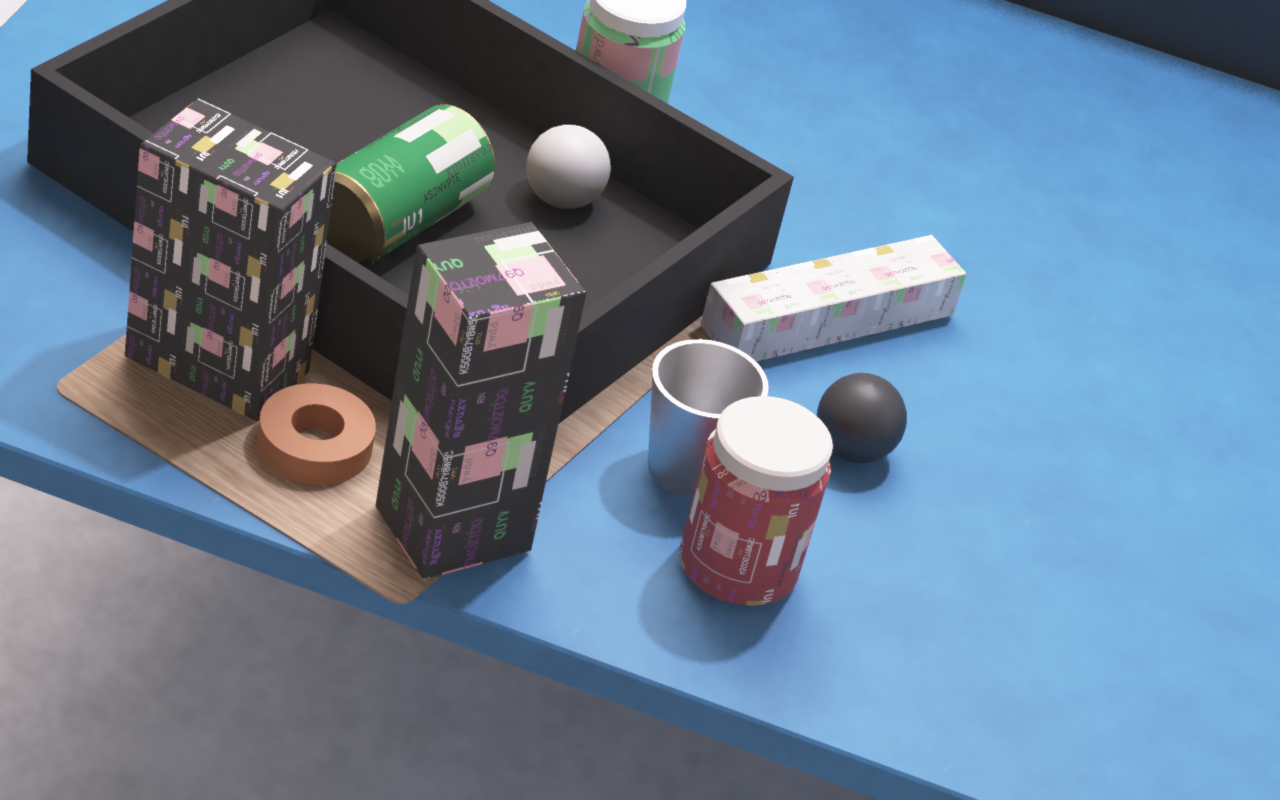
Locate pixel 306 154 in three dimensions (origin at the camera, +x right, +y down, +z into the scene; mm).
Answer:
(-194, -143, 1600)

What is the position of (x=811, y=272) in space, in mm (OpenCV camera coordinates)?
(113, -84, 1811)

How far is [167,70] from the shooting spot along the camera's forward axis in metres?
1.87

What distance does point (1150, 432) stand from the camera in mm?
1812

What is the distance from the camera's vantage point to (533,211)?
186.4 cm

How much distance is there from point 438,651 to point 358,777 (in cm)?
16.6

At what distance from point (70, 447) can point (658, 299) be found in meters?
0.38

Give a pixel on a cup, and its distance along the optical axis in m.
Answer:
(694, 405), 1.704 m

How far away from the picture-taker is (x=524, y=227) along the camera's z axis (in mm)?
1526

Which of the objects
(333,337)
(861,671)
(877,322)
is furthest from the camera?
(877,322)

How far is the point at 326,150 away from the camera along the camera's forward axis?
187.4cm

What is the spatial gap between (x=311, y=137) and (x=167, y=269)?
0.920 ft

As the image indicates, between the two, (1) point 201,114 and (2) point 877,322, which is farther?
(2) point 877,322

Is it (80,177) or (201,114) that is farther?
(80,177)

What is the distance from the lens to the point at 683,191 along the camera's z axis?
1.88m

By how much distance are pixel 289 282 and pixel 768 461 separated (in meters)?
0.30

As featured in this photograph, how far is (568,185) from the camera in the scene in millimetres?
1837

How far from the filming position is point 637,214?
1882mm
